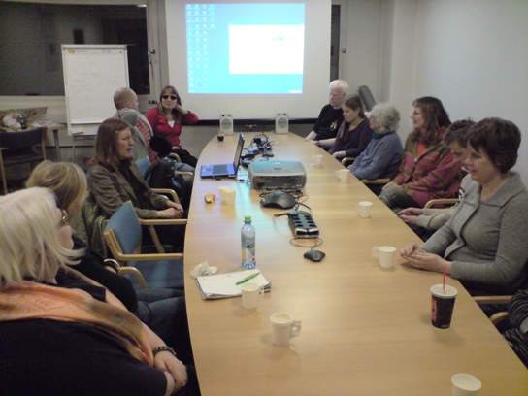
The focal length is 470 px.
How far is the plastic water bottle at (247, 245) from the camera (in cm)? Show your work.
Endpoints: (247, 215), (248, 269)
True size ≈ 21.1 cm
Size in the image = √((248 − 247)² + (269 − 215)²) = 54 px
Distance from the camera = focal length × true size / size in the image = 470 × 21.1 / 54 = 183.6 cm
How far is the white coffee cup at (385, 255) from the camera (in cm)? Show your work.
Endpoints: (371, 252), (396, 252)
True size ≈ 9.4 cm
Size in the image = 396 − 371 = 25 px
Distance from the camera = focal length × true size / size in the image = 470 × 9.4 / 25 = 176.7 cm
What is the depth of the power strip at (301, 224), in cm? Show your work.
Endpoints: (289, 225), (317, 225)
True size ≈ 13.1 cm
Size in the image = 317 − 289 = 28 px
Distance from the camera = focal length × true size / size in the image = 470 × 13.1 / 28 = 219.9 cm
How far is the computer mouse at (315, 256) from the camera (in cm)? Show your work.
Endpoints: (304, 253), (324, 258)
True size ≈ 8.5 cm
Size in the image = √((324 − 304)² + (258 − 253)²) = 21 px
Distance from the camera = focal length × true size / size in the image = 470 × 8.5 / 21 = 190.2 cm
